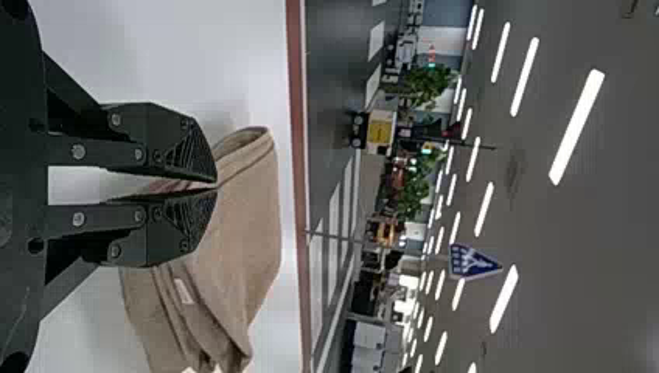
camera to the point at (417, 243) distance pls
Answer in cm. Roughly 1372.6 centimetres.
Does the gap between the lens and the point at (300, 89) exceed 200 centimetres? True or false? True.
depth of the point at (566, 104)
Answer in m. Its depth is about 3.899 metres.
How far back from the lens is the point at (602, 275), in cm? Somewhere near 277.9 centimetres.
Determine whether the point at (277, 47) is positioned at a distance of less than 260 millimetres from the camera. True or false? False.
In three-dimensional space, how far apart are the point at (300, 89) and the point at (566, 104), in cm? Roughly 315.5 centimetres.
